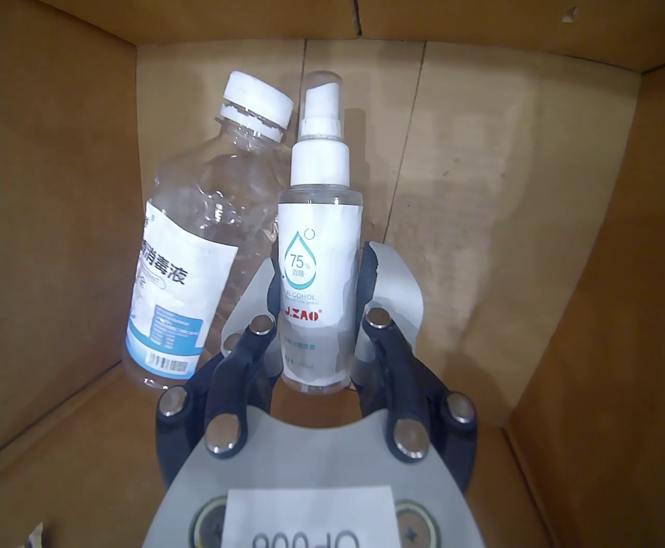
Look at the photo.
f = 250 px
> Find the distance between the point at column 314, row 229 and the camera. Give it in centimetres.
10.0
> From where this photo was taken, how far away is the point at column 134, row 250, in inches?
7.3
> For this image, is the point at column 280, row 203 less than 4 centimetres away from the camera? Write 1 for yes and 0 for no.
0
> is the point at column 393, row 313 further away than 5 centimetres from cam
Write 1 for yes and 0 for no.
1
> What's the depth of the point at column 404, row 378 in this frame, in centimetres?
6.8
